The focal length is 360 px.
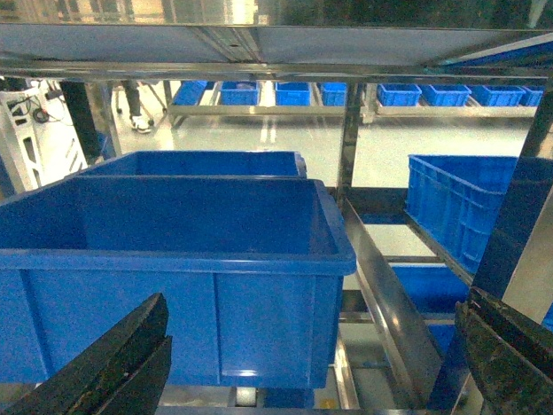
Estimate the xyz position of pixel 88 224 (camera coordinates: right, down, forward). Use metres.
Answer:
(-0.360, 0.034, 0.691)

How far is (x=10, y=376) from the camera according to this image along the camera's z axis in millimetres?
411

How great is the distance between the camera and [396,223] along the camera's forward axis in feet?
3.266

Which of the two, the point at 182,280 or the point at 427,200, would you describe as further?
the point at 427,200

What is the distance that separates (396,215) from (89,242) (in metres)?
0.769

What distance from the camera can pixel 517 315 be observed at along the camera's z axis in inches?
3.20

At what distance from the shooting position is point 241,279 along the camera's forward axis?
1.140 feet

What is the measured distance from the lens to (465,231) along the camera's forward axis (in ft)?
2.188

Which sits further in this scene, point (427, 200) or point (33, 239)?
point (427, 200)

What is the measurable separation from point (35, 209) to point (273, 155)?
55.0 cm

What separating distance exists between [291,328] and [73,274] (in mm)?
223

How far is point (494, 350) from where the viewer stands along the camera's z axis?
0.276 feet

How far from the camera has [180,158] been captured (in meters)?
0.981

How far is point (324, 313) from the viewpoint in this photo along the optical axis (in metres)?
0.360

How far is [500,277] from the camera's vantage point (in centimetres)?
26.7

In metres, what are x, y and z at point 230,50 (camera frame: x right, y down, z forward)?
(-0.042, -0.145, 0.334)

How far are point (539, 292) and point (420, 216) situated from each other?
674 millimetres

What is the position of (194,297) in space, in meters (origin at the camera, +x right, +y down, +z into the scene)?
(-0.082, 0.090, 0.357)

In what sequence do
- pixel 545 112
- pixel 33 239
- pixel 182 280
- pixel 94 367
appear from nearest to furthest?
pixel 94 367, pixel 545 112, pixel 182 280, pixel 33 239

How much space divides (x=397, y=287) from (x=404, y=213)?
49.3 centimetres

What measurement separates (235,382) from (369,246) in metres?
0.398

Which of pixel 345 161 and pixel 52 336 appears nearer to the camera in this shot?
pixel 52 336

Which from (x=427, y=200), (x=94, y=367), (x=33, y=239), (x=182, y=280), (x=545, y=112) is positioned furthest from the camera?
(x=427, y=200)
